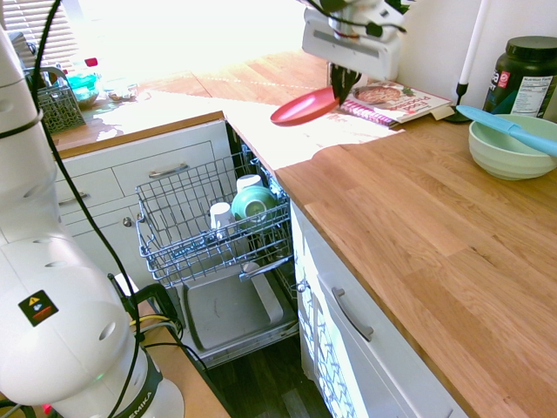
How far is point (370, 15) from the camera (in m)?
0.566
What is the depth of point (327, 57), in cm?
67.9
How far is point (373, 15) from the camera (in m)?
0.568
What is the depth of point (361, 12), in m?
0.565
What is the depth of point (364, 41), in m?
0.603
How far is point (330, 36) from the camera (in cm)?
64.9
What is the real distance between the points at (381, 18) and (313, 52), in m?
0.160
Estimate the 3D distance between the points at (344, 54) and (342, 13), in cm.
8.6
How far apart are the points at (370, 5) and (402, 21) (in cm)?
6.7
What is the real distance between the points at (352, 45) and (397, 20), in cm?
8.8
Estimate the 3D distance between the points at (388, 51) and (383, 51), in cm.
1.2
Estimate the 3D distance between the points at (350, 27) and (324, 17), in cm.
7.9
